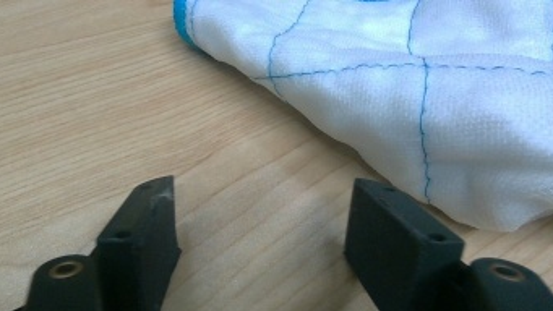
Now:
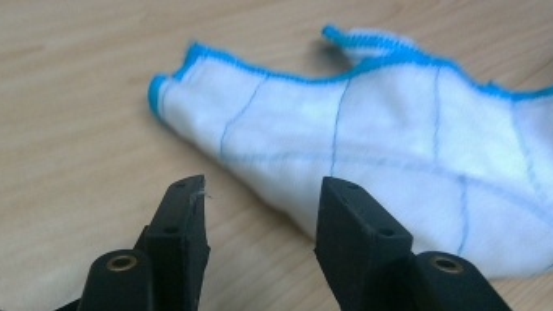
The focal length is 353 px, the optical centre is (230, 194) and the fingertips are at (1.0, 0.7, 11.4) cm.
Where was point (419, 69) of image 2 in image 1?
out of view
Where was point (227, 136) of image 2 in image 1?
[277, 50]
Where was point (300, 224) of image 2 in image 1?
[374, 163]
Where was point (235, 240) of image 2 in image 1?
[286, 183]
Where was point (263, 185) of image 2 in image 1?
[327, 108]
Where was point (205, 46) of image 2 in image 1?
out of view
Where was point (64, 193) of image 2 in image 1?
[74, 129]
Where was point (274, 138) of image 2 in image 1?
[340, 49]
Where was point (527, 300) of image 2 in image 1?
out of view
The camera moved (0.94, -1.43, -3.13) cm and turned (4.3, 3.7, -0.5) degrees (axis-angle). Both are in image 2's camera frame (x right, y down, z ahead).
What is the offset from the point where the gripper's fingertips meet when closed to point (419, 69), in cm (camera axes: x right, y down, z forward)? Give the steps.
Same point in image 1: out of view, so can't triangulate
Depth ≈ 17.5 cm
Right of the camera ≈ 9.5 cm
Down from the camera ≈ -6.3 cm
From the fingertips = (right, down, depth) - fingertips = (9.5, -6.3, 17.5) - (1.0, 0.7, 11.4) = (8.5, -7.0, 6.1) cm
If I closed now, would that point be between the fingertips? no
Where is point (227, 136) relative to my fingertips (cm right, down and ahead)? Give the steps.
Same point in image 1: (277, 50)
Lens distortion: small
Without the rotation = (277, 50) rotated by (-4.3, -3.7, 0.5) degrees = (254, 81)
Shift in y = 81 - 136 = -55 px
Pixels from centre = 81 - 194 = -113 px
Depth = (focal length · move down - pixels from centre · move ahead) / shift = (353 · (-1.43) - (-113) · (-3.13)) / (-55) = (-504.79 - 353.69) / (-55) = -858.48 / (-55) = 15.6 cm
Right of the camera = (x - centre x) · depth / focal length = (227 - 230) · 15.6 / 353 = -0.1 cm
Down from the camera = (y - centre y) · depth / focal length = (136 - 194) · 15.6 / 353 = -2.6 cm
From the fingertips = (right, down, depth) - fingertips = (-0.1, -2.6, 15.6) - (1.0, 0.7, 11.4) = (-1.1, -3.3, 4.2) cm
If I closed now, would that point be between the fingertips? no
